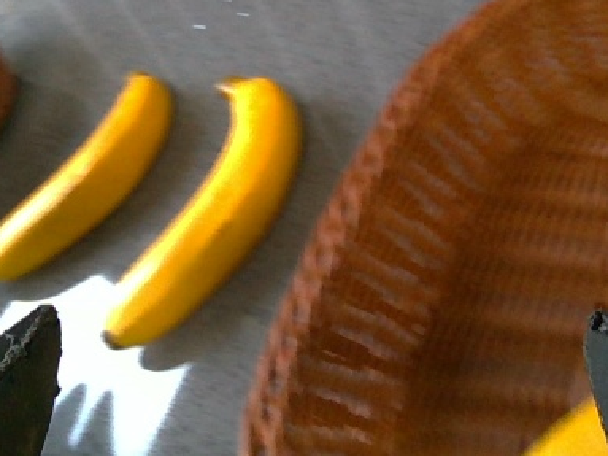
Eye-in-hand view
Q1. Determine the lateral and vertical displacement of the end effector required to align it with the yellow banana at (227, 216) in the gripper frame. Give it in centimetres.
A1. 3.2 cm left and 11.3 cm down

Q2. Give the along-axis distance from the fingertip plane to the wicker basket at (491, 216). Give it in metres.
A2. approx. 0.172 m

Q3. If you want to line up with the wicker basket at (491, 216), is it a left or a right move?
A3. right

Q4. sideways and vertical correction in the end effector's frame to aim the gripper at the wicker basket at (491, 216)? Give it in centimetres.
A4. 9.4 cm right and 9.0 cm down

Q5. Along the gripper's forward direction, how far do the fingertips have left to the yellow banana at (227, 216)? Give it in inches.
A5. approx. 8.1 in

